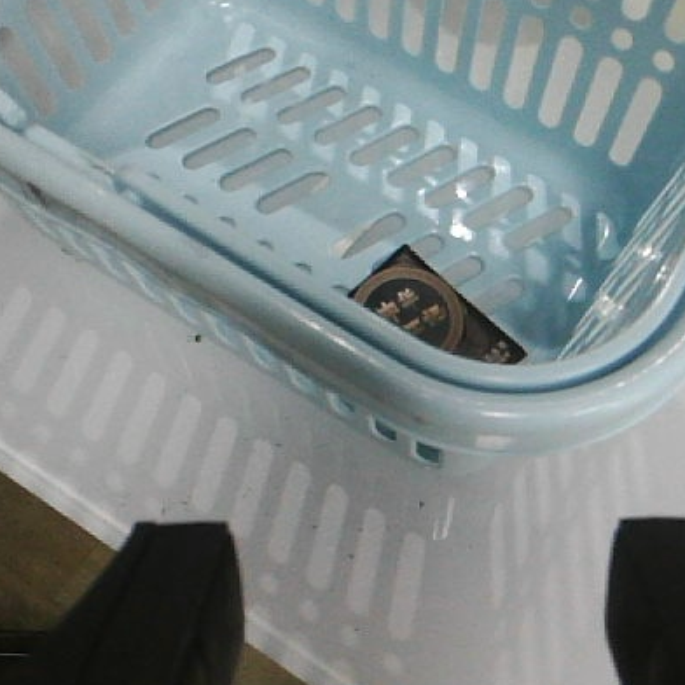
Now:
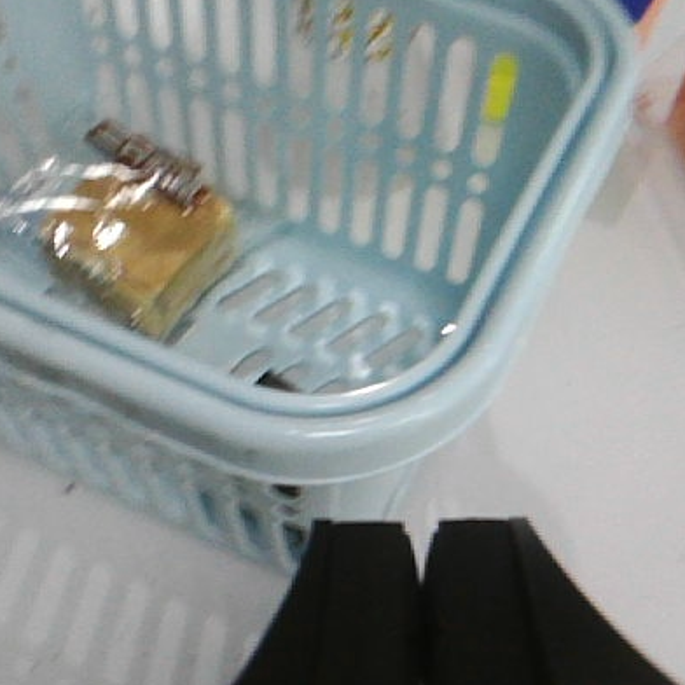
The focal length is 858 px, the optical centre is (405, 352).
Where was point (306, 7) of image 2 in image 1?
out of view
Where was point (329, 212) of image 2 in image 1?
[481, 69]
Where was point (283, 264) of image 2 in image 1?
[424, 119]
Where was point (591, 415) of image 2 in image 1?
out of view
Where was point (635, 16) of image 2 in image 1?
out of view
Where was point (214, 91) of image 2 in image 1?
out of view
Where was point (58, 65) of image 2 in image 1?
out of view
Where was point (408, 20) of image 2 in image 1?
out of view
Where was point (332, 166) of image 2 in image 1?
[497, 17]
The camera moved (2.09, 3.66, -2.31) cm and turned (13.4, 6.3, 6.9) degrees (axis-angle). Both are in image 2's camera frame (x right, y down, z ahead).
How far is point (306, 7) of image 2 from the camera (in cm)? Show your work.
Match in image 1: out of view, so can't triangulate
Depth by eye ≈ 37.6 cm
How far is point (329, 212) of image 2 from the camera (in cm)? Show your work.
Match in image 1: (481, 69)
Lens distortion: small
Without the rotation = (481, 69) rotated by (-13.4, -6.3, -6.9) degrees = (364, 278)
Parallax in y = 278 − 212 = 66 px
Pixels from centre = 278 − 352 = -74 px
Depth = (focal length × move down − pixels from centre × move ahead) / parallax = (858 × 3.66 − (-74) × (-2.31)) / 66 = (3140.28 − 170.94) / 66 = 2969.34 / 66 = 45.0 cm
